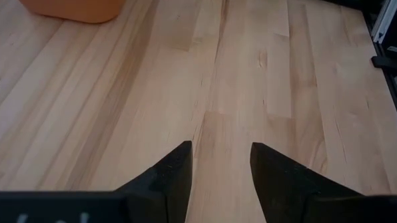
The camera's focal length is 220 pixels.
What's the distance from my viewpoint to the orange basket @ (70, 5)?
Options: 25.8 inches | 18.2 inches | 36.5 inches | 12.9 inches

12.9 inches

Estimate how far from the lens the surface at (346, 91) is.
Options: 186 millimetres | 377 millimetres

377 millimetres

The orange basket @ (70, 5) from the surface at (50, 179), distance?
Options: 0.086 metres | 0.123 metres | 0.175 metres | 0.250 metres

0.250 metres

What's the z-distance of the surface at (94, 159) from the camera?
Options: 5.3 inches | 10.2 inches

10.2 inches

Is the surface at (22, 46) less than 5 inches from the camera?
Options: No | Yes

No

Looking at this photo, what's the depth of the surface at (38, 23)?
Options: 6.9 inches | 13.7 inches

13.7 inches

